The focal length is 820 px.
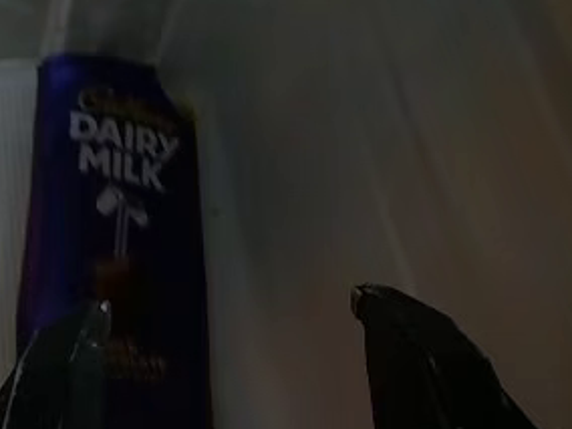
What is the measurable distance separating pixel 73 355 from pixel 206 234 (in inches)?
6.90

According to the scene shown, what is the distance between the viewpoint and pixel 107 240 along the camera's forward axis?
0.776 feet

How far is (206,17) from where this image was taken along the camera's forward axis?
10.20 inches

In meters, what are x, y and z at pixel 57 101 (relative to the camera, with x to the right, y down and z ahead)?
(-0.071, -0.035, 0.247)

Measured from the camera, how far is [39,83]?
251 millimetres

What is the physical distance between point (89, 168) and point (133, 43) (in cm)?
4.8

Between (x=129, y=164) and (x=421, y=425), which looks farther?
(x=129, y=164)

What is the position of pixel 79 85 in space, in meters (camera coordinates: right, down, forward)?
(-0.065, -0.041, 0.251)

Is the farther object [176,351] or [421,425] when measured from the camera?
[176,351]

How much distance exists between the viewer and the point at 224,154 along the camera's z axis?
0.902 ft

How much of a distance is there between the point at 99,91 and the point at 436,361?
188 millimetres

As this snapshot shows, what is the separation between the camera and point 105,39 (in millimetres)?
258

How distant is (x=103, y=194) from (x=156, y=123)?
3.4 cm

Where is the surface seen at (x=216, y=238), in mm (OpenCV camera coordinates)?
(-23, 8, 264)

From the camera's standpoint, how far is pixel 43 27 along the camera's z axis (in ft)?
0.853

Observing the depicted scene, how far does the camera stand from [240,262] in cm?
26.3

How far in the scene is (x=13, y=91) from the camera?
0.270 m

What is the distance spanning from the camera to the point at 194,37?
265 millimetres

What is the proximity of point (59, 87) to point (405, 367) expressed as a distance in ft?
0.605

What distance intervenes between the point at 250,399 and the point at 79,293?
6.0 cm
